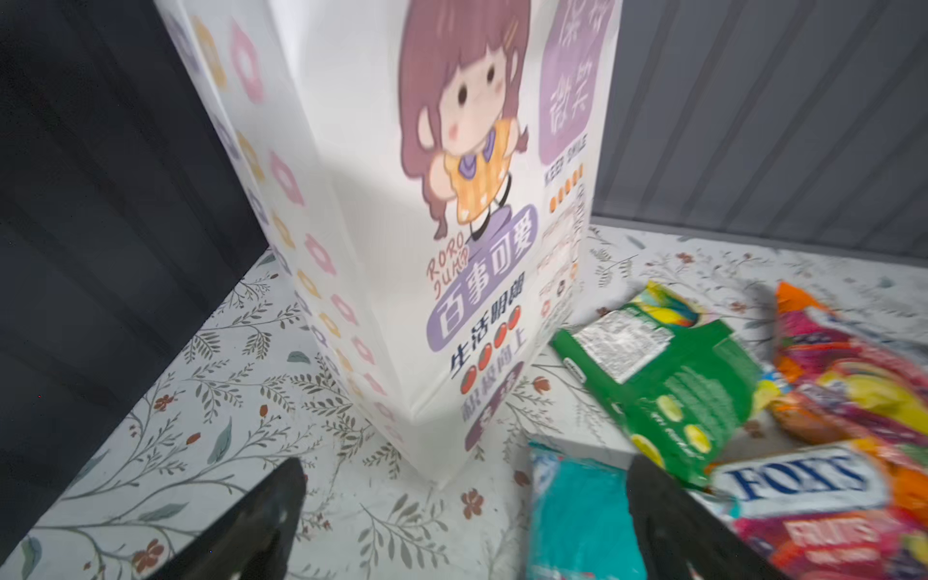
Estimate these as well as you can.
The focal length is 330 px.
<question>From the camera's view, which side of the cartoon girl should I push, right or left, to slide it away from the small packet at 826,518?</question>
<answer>Right.</answer>
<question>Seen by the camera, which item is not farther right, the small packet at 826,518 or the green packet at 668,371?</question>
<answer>The green packet.</answer>
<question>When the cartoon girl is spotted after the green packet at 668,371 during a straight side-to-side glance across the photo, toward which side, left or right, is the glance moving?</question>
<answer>Left.</answer>
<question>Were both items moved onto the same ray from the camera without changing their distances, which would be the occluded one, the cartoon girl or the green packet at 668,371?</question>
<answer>The green packet.</answer>
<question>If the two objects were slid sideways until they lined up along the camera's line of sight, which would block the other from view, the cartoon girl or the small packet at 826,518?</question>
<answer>The cartoon girl.</answer>
